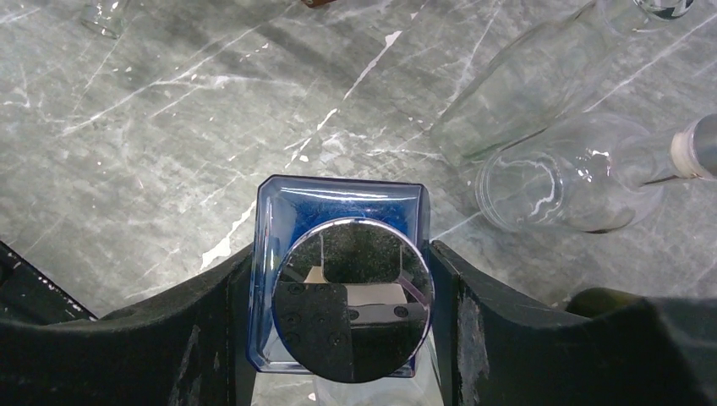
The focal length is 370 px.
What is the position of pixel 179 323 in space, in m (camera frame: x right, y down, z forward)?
(-0.037, 0.024, 0.072)

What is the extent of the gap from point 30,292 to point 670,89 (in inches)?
28.42

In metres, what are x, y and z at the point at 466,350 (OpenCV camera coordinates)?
(0.024, 0.036, 0.088)

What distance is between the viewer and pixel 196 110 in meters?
0.383

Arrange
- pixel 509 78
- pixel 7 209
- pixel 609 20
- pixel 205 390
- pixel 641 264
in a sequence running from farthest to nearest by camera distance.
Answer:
pixel 641 264, pixel 7 209, pixel 509 78, pixel 609 20, pixel 205 390

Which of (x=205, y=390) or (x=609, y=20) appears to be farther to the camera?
(x=609, y=20)

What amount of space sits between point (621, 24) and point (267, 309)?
0.183 meters

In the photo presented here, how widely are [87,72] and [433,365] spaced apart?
0.473 metres

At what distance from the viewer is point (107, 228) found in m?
0.369

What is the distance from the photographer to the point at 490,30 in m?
0.410

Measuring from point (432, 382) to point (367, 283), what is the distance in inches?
13.05

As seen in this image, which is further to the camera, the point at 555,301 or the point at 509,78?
the point at 555,301

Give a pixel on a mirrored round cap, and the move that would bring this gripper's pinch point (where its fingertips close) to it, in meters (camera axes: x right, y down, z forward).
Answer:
(351, 305), offset (0.002, 0.010, -0.048)

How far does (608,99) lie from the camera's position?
16.31 inches

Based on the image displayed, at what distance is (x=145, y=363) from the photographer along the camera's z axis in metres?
0.061

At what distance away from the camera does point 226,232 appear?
37.7 cm

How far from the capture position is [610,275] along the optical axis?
15.78 inches

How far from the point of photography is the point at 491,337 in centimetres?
7.1
